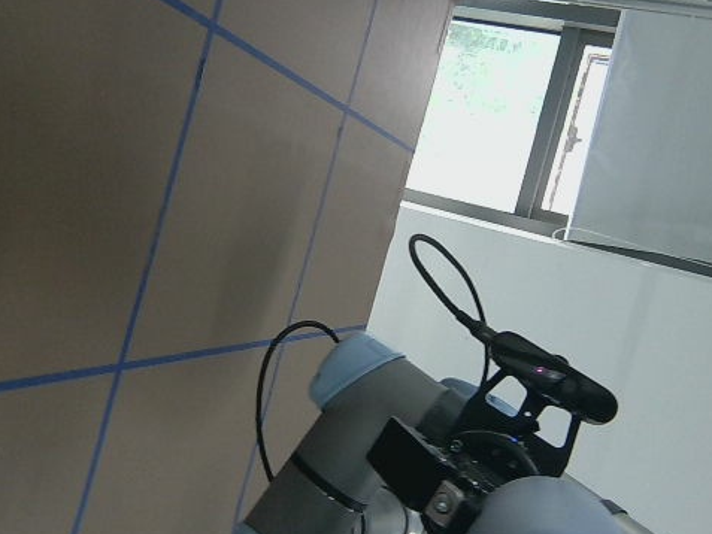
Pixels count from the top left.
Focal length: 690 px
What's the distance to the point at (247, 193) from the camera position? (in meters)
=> 0.785 meters
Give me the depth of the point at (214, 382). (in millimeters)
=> 845 millimeters
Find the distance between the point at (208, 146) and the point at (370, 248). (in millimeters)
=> 464 millimeters
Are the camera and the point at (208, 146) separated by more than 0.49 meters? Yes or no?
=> yes
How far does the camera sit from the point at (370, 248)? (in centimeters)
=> 112.1 centimeters
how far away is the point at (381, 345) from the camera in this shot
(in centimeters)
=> 59.5 centimeters
